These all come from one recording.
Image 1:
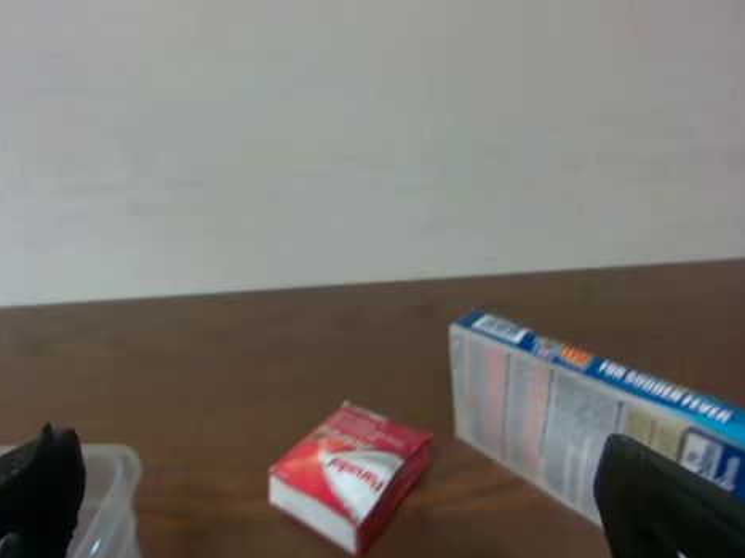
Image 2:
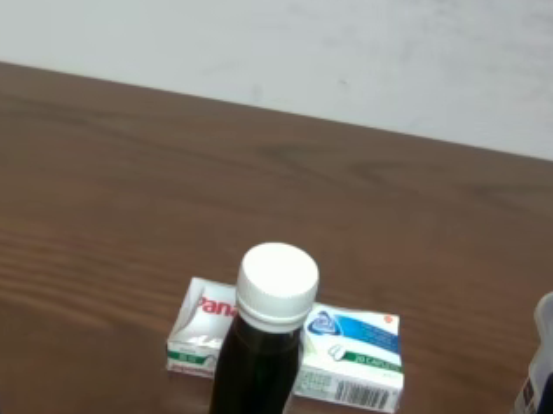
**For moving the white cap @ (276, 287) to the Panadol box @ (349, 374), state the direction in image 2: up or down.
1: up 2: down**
2

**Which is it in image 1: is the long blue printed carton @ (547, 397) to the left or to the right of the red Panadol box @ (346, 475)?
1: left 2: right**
2

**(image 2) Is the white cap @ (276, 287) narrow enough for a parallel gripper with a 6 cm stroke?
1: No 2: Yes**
2

